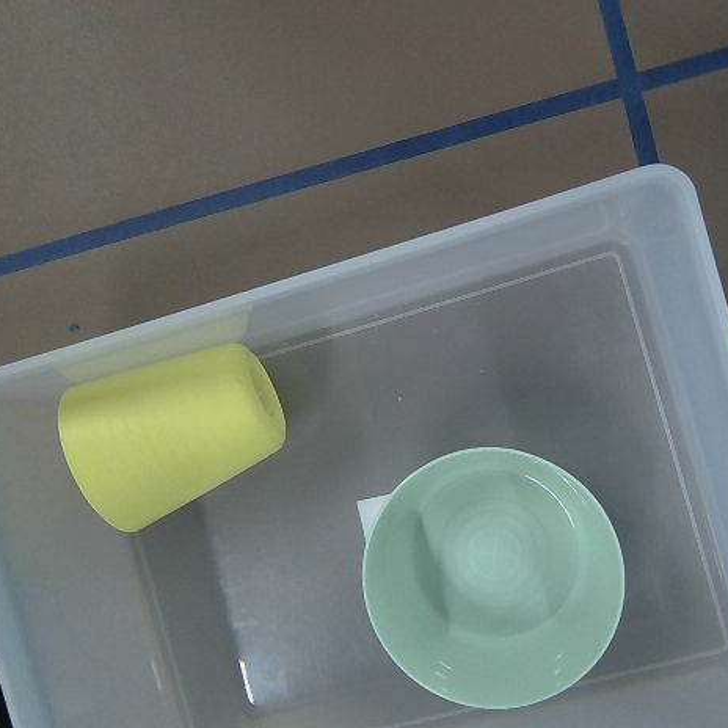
Q1. Does the bowl at (495,578) have a width larger than 10 inches?
A1. no

Q2. I want to know how far the bowl at (495,578) is from the camera. A rough figure will do.
A2. 15 inches

Q3. Looking at this photo, what's the depth of the box at (720,410)? A rough figure will do.
A3. 12 inches

